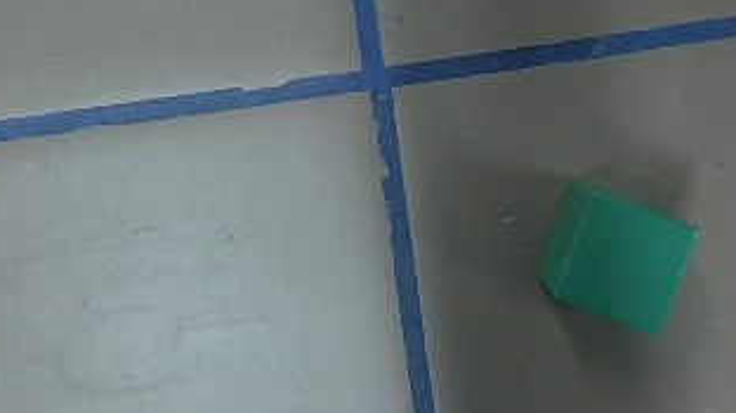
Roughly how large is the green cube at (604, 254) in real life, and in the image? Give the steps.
Real size: about 5.7 cm
Edges: (552, 235), (680, 282)
Apparent size = sqrt((680 - 552)^2 + (282 - 235)^2) = 136 px
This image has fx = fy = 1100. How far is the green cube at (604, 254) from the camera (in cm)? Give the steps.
Depth = focal length * real size / apparent size = 1100 * 5.7 / 136 = 46.1 cm
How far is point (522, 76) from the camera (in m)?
0.510
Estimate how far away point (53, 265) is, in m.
0.520
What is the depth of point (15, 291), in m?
0.521
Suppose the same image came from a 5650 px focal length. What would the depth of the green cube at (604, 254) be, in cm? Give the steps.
Depth = focal length * real size / apparent size = 5650 * 5.7 / 136 = 236.8 cm
